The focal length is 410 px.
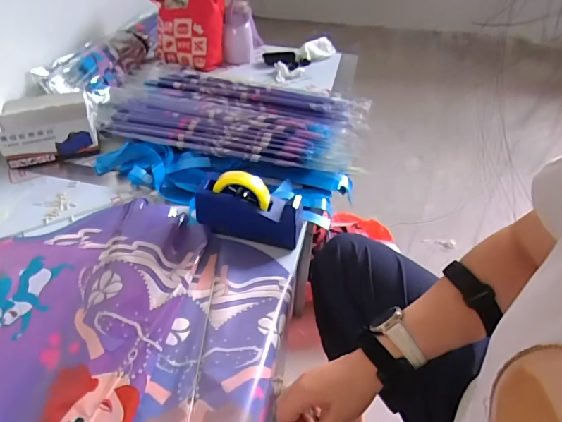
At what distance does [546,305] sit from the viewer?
0.272 meters

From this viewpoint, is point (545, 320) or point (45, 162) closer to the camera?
point (545, 320)

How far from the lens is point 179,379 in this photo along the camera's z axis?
0.596 m

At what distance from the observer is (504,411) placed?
10.31 inches

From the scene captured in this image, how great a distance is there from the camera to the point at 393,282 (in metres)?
0.703

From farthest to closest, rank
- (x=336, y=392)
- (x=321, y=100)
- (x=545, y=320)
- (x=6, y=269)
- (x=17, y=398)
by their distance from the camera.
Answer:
(x=321, y=100) > (x=6, y=269) > (x=17, y=398) > (x=336, y=392) > (x=545, y=320)

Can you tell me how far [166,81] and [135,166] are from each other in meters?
0.368

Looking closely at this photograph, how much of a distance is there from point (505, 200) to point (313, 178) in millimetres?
891

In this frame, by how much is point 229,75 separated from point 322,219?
69.0cm

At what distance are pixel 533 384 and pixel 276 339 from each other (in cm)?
43.1

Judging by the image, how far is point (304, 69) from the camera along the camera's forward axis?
1440mm

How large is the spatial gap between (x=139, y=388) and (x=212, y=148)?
553 millimetres

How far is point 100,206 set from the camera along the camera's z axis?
0.873 metres

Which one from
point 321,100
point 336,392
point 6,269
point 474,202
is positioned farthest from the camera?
point 474,202

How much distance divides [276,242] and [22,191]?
59.4 centimetres

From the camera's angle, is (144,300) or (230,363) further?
(144,300)

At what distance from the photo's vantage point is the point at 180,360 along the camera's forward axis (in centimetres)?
62.1

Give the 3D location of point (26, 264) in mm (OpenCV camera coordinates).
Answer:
(-486, 102, 755)

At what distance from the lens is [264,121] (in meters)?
1.011

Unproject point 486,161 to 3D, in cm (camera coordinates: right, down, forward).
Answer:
(75.5, -18.4, 159.6)

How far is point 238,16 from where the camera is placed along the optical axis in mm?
1391

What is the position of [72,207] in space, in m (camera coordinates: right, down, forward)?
(-0.455, -0.007, 0.870)
